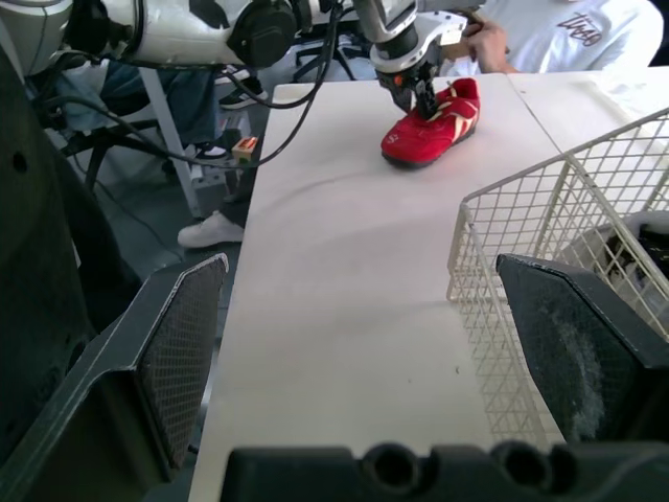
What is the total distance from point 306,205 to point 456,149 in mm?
214

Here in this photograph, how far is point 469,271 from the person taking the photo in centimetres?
33.9

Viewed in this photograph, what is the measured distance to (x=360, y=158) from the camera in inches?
20.66

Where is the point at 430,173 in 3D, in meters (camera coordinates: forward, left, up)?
(0.496, -0.116, 0.091)

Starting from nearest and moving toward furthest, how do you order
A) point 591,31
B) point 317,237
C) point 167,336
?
point 167,336, point 317,237, point 591,31

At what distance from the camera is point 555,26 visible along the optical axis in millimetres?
938

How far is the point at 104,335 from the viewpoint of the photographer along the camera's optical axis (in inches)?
2.52

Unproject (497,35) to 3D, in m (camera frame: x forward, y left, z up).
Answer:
(0.904, -0.363, 0.473)

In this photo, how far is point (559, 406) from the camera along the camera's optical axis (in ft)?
0.246

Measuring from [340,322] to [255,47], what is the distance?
0.260 metres

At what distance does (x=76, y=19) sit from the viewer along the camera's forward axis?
0.296 m

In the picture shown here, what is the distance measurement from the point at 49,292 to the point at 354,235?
26.9cm

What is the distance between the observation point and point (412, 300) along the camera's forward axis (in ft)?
1.201

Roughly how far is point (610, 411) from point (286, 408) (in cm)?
27.0

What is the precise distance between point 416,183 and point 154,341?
1.471 ft

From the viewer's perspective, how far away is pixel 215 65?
391mm

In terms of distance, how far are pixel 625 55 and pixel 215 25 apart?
88.2 cm

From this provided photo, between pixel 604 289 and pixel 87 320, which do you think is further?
pixel 87 320

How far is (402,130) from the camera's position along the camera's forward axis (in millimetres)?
500

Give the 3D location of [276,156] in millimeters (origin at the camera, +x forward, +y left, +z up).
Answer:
(538, 76, 120)

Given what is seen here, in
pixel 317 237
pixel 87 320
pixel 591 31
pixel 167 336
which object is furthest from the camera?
pixel 591 31

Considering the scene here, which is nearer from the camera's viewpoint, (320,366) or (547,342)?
(547,342)

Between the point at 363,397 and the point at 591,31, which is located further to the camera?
the point at 591,31
